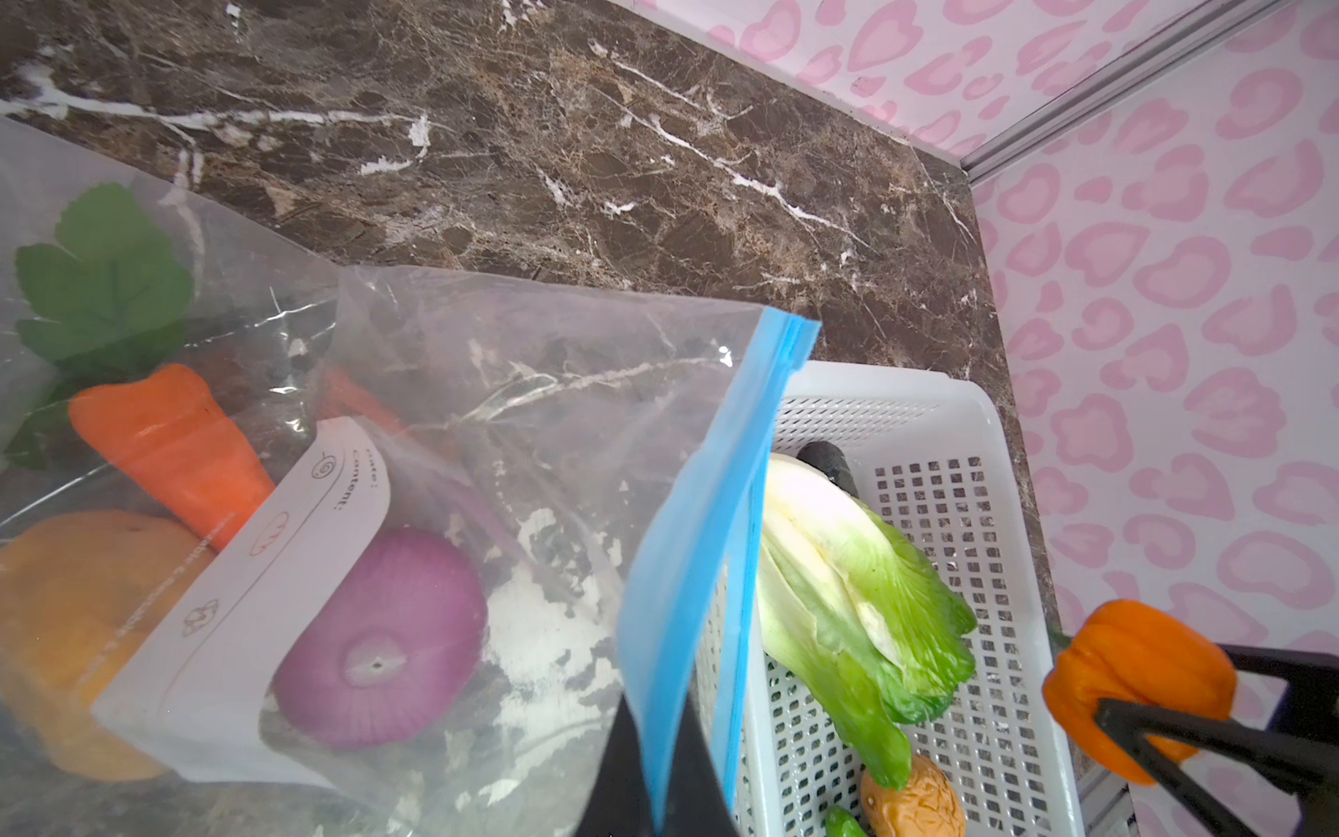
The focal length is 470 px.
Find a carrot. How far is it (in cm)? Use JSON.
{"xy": [173, 448], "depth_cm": 18.3}
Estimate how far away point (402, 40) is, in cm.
29.0
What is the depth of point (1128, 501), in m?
0.564
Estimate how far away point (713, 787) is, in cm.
6.3
